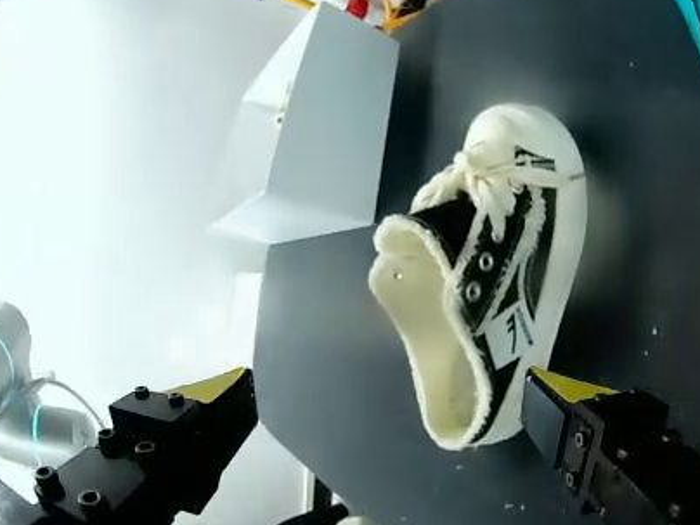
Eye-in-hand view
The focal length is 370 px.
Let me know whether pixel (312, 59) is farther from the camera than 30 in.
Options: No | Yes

No

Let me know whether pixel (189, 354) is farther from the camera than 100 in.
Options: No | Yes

No

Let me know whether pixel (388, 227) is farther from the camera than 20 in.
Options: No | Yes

No

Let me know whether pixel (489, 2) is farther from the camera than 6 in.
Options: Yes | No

Yes

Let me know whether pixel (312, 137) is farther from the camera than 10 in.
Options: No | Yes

Yes

